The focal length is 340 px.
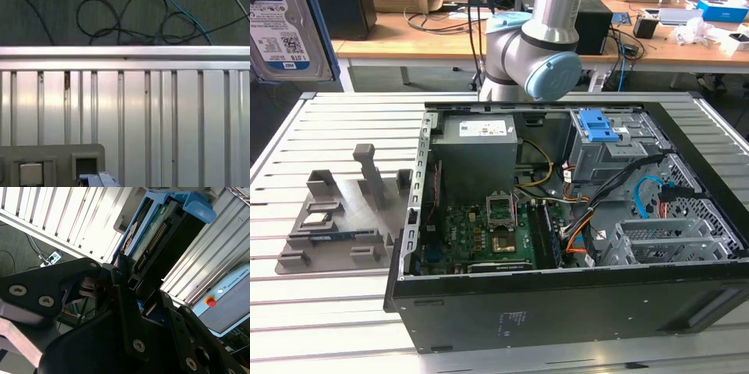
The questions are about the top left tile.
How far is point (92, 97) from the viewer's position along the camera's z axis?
0.510 m

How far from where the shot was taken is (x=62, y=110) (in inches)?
19.70

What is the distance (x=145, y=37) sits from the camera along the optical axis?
4.659ft

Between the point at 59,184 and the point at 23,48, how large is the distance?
210mm

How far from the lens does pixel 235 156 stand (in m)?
0.523

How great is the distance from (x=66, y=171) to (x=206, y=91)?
24.2cm

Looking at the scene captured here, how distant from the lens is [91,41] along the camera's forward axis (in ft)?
4.552

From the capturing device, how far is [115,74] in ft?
1.700

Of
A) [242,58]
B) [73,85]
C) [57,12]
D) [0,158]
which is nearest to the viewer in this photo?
[0,158]

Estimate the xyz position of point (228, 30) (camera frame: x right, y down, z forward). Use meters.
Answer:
(0.414, -0.252, 1.474)

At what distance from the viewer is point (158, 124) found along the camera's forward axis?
51.8cm

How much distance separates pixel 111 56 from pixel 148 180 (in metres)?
0.195

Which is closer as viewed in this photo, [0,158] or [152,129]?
[0,158]

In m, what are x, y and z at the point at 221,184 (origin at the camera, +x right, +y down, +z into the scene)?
(0.144, 0.138, 0.515)

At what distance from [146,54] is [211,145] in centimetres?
16.9

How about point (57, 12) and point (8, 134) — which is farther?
point (57, 12)

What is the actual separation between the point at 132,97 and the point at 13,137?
0.610ft

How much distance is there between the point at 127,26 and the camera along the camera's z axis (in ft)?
4.648

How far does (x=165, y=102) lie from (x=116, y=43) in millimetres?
909

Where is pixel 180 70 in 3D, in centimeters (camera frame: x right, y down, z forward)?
(8.2, -3.3, 53.2)

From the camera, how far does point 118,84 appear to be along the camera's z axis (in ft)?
1.707

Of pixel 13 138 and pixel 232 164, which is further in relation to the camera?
pixel 232 164

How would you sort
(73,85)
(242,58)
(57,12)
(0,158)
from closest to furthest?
(0,158) < (73,85) < (242,58) < (57,12)
